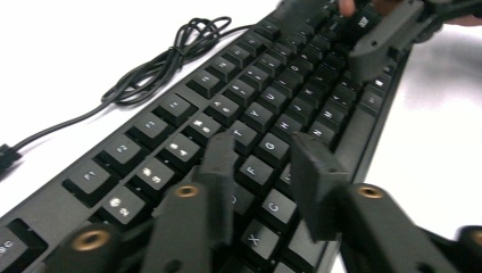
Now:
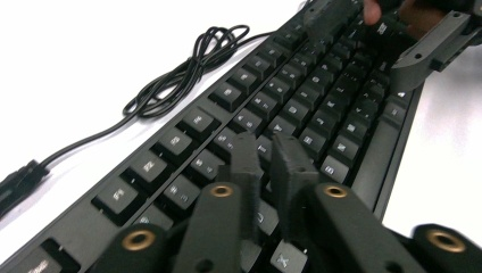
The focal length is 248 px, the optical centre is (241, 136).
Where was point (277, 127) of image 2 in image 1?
[254, 113]
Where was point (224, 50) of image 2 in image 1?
[205, 41]
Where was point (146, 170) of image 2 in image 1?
[119, 152]
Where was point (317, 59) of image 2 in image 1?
[297, 49]
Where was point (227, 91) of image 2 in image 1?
[205, 78]
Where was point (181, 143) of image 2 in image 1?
[156, 128]
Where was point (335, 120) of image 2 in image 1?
[313, 107]
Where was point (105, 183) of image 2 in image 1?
[77, 165]
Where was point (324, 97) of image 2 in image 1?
[303, 85]
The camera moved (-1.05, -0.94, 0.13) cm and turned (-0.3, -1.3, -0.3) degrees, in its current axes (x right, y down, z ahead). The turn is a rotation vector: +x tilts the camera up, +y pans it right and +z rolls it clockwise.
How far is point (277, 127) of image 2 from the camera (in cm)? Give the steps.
In image 1: (254, 113)
Lens distortion: small
Without the rotation = (254, 113) rotated by (0.3, 1.3, 0.3) degrees = (260, 112)
Parallax in x = 260 - 277 = -17 px
Pixels from centre = 260 - 241 = 19 px
Depth = (focal length * move right - pixels from centre * move ahead) / parallax = (248 * (-1.05) - 19 * 0.13) / (-17) = (-260.4 - 2.47) / (-17) = -262.87 / (-17) = 15.5 cm
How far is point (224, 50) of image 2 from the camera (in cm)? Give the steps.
In image 1: (205, 41)
Lens distortion: small
Without the rotation = (205, 41) rotated by (0.3, 1.3, 0.3) degrees = (211, 40)
Parallax in x = 211 - 224 = -13 px
Pixels from centre = 211 - 241 = -30 px
Depth = (focal length * move right - pixels from centre * move ahead) / parallax = (248 * (-1.05) - (-30) * 0.13) / (-13) = (-260.4 - (-3.9)) / (-13) = -256.5 / (-13) = 19.7 cm
